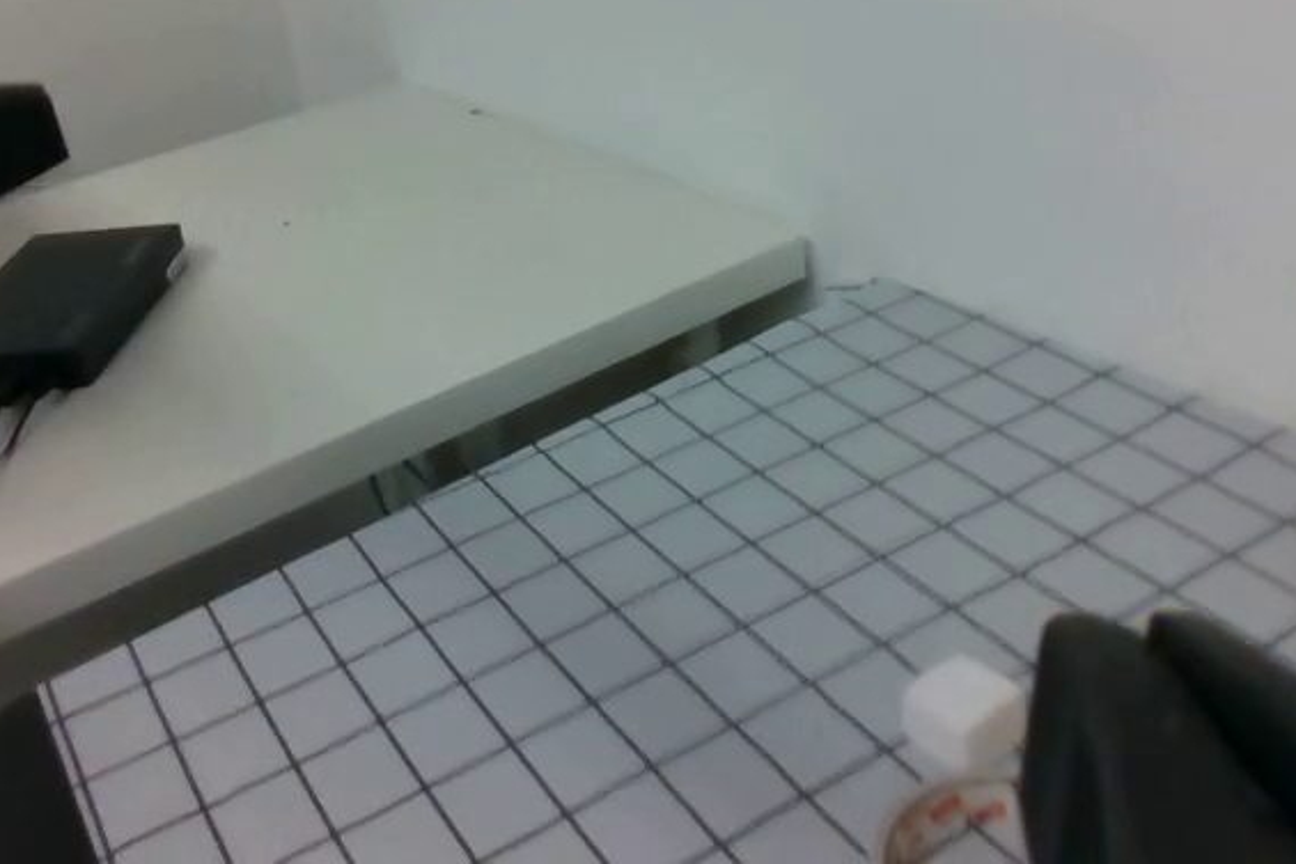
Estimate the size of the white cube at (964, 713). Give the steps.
Real size ≈ 3.5 cm
Opposite edges: (927, 750), (1002, 676)
Size in the image = √((1002 - 927)² + (750 - 676)²) = 105 px
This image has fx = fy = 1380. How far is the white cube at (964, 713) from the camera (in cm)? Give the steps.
Depth = focal length × real size / size in the image = 1380 × 3.5 / 105 = 46.0 cm
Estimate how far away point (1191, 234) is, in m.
0.611
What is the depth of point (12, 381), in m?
0.740
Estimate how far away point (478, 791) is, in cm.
47.8
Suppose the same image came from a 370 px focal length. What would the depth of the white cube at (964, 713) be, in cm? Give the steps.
Depth = focal length × real size / size in the image = 370 × 3.5 / 105 = 12.3 cm
